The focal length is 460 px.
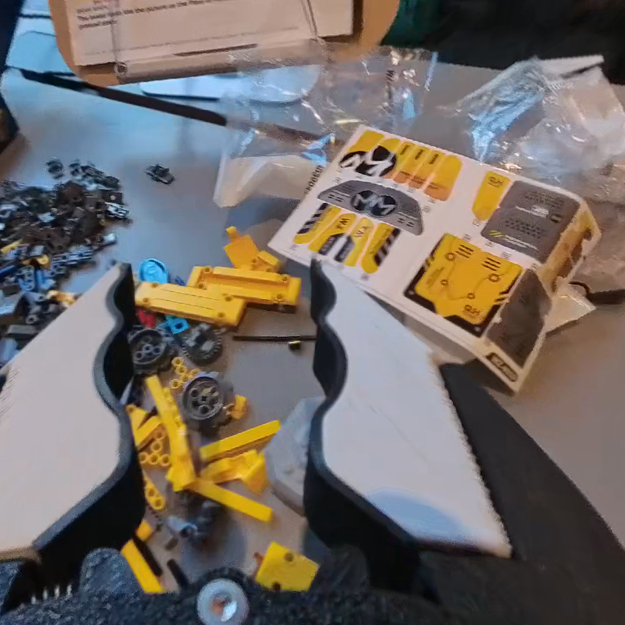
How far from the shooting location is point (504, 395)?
0.31 m

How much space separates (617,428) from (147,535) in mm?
279

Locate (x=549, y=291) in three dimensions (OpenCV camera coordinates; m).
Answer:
(0.141, -0.013, 0.320)

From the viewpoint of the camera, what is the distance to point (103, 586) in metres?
0.05

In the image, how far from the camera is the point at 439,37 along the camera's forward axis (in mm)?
1842

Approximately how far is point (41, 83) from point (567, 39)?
1.78 metres

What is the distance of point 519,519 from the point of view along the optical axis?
7.2cm

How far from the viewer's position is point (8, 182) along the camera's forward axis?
45.2 centimetres

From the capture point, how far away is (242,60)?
427mm

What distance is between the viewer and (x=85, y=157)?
1.577 ft

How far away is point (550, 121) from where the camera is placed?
36.0 cm

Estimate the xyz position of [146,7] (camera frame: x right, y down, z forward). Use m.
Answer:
(-0.166, -0.299, 0.425)

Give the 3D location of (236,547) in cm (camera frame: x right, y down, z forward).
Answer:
(-4.7, 13.5, 26.0)

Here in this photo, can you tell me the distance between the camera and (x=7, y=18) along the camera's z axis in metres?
0.48
